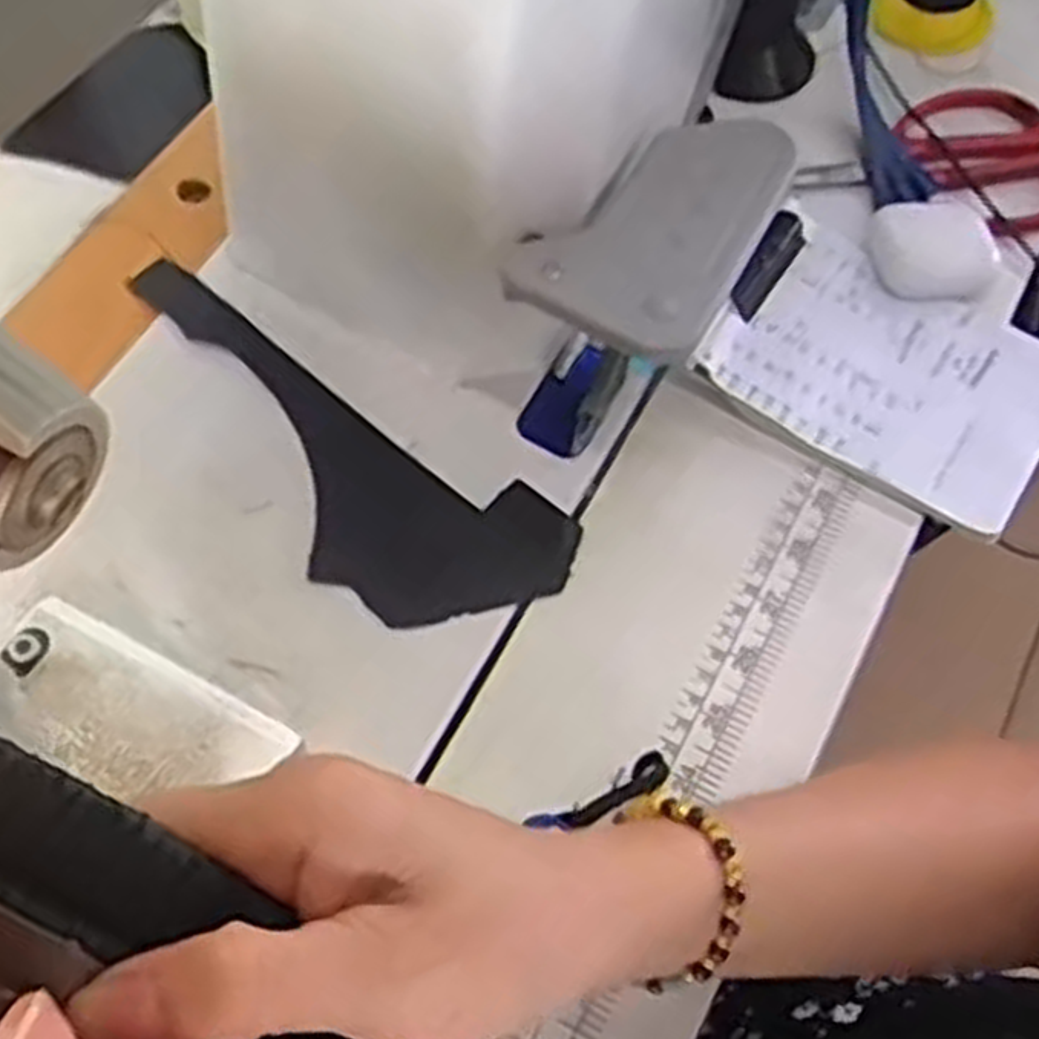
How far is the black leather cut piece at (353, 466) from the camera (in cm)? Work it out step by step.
Edges: (130, 281), (573, 563)
Real span: about 19.9 cm
Apparent span = sqrt((573 - 130)^2 + (563 - 281)^2) = 525 px
Focal length: about 1220 px
Depth = focal length * real span / apparent span = 1220 * 19.9 / 525 = 46.2 cm
